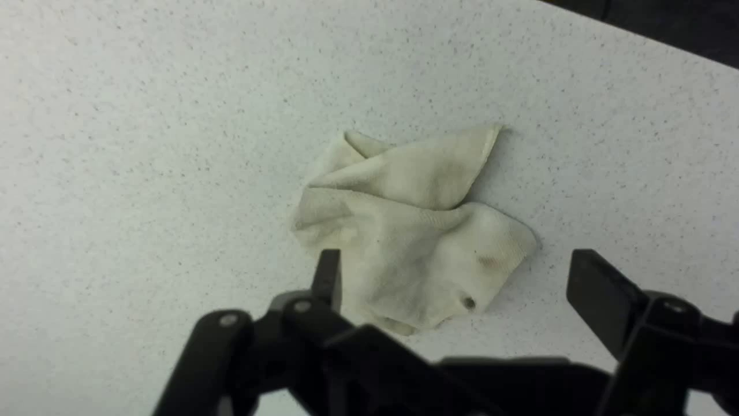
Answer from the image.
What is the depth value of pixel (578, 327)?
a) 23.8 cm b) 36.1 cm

b

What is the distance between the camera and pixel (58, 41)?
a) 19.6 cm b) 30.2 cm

b

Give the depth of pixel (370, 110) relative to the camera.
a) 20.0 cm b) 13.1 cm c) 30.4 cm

c

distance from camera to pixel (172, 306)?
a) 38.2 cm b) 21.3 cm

a

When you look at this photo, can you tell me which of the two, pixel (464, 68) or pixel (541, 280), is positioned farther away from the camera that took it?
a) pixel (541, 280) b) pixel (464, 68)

a

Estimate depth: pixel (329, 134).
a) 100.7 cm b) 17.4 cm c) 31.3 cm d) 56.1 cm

c

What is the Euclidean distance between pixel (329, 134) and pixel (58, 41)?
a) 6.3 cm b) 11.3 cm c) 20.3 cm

c

